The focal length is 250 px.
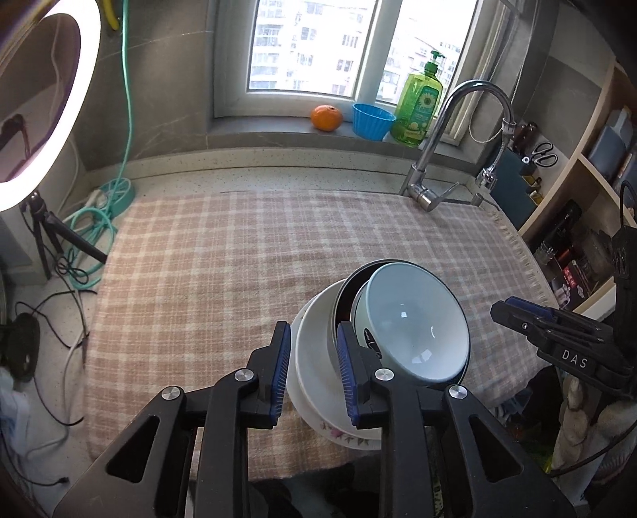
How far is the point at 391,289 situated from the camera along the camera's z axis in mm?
192

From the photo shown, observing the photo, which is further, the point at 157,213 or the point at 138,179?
the point at 138,179

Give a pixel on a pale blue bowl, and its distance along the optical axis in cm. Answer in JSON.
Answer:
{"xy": [414, 323], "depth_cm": 18.7}

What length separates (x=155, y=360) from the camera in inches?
9.02

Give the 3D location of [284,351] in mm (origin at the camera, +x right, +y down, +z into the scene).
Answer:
(-12, 36, 99)

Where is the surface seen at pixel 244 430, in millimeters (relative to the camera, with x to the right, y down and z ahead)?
(-22, 52, 63)

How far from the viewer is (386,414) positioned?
65 mm

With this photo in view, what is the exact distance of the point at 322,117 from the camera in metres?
0.484

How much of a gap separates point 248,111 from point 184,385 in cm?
60.1

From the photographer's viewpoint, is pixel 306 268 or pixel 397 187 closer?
pixel 306 268

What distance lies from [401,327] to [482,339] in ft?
0.856

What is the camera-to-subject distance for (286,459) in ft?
0.640

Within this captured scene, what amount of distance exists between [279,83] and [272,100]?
0.181 feet

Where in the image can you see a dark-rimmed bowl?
[344, 295]

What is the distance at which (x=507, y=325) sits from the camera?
153 mm

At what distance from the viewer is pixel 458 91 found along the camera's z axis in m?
0.298

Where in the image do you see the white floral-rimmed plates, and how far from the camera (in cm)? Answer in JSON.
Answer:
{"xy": [315, 367], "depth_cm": 21.6}

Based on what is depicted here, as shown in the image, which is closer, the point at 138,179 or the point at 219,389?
the point at 219,389

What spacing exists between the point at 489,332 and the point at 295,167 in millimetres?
535

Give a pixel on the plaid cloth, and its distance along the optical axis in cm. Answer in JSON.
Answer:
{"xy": [223, 255], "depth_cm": 33.0}

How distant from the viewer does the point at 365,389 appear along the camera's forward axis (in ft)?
0.238
